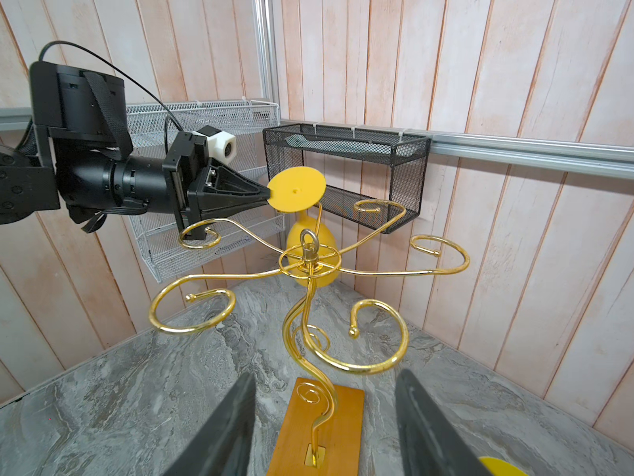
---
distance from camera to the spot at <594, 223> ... 0.360 metres
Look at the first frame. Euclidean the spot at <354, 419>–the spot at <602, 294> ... 0.407 metres
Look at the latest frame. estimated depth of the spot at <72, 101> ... 0.246 metres
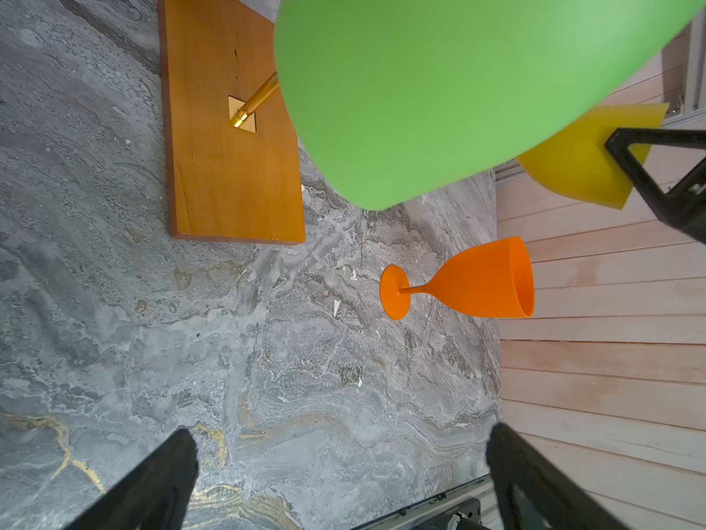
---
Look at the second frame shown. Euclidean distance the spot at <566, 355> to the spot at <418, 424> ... 0.461 metres
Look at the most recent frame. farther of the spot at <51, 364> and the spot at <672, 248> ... the spot at <672, 248>
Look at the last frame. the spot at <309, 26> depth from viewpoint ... 0.085 metres
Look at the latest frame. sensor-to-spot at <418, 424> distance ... 0.433 metres
